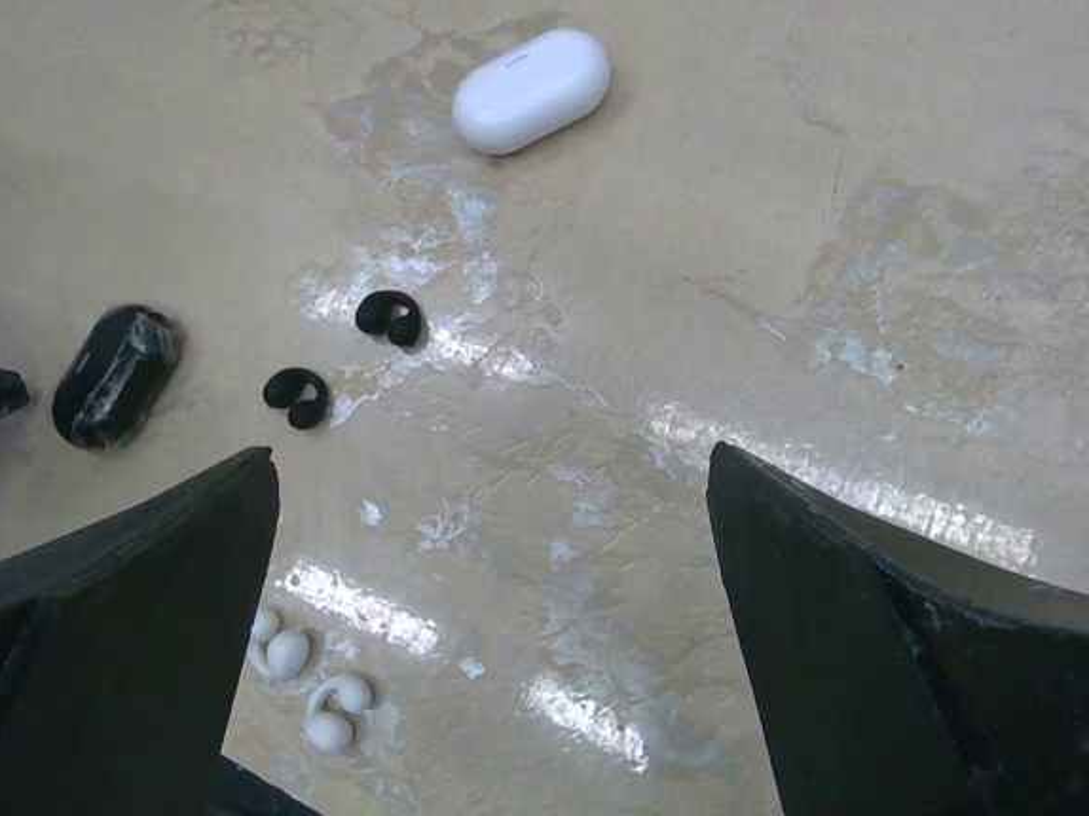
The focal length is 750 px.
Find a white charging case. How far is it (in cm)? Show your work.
Pixel: (547, 84)
Opposite edges: (457, 128), (606, 53)
Apparent size = √((606 − 457)² + (128 − 53)²) = 167 px
Real size ≈ 6.6 cm
Distance from the camera = focal length × real size ÷ apparent size = 750 × 6.6 ÷ 167 = 29.6 cm
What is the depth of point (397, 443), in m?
0.30
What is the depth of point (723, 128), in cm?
29.5
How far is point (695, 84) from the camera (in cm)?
30.2
